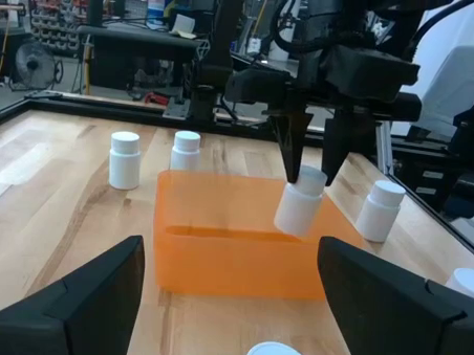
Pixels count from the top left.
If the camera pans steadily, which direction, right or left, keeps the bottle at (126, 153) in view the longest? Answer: left
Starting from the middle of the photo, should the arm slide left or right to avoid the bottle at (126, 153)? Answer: right
